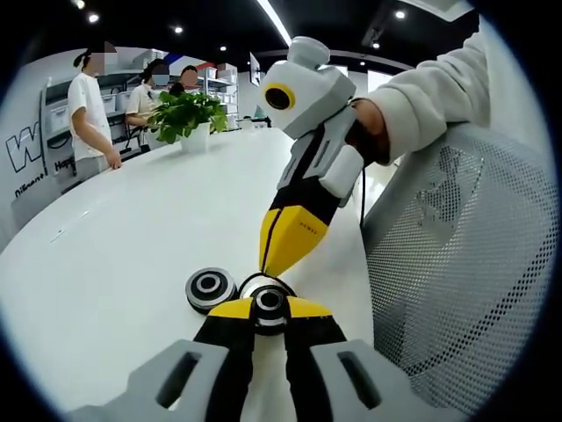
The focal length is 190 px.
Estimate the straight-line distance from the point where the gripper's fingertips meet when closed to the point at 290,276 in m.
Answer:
0.054

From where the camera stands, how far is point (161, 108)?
577 millimetres

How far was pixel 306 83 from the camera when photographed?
11.0 centimetres

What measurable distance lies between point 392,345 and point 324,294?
0.268 ft

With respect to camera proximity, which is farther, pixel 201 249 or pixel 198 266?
pixel 201 249

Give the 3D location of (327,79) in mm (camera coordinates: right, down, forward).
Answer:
(37, -98, 105)

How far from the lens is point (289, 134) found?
16.7 centimetres

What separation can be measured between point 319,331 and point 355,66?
591.0cm

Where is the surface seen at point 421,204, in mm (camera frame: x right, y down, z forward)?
(162, -11, 163)

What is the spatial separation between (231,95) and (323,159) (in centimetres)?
469.1

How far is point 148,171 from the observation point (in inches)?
20.66

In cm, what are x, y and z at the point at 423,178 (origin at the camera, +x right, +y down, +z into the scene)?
(17.5, -4.3, 16.7)

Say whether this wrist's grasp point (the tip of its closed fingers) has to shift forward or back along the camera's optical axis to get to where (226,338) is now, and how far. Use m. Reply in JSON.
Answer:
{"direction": "back", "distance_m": 0.053}

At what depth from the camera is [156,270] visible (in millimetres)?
167

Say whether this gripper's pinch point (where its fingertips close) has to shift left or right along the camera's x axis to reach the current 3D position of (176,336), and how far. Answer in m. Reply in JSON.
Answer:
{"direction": "left", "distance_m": 0.083}

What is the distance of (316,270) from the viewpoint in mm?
175

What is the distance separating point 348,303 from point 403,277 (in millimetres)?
66

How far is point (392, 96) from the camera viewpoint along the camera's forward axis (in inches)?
5.53

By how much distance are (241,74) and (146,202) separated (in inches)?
227.78

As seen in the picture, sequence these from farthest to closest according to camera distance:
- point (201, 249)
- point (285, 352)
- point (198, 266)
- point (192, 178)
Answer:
point (192, 178)
point (201, 249)
point (198, 266)
point (285, 352)

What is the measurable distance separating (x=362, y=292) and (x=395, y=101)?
197 mm

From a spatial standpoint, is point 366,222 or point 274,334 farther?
point 366,222

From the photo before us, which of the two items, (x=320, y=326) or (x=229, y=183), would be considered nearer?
(x=320, y=326)

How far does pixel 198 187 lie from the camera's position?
14.22 inches

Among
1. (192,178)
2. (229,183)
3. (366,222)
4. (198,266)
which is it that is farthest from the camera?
(192,178)

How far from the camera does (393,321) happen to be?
0.392 feet

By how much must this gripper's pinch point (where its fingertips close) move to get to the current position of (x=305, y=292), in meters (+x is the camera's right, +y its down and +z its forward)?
(0.021, 0.011, 0.037)
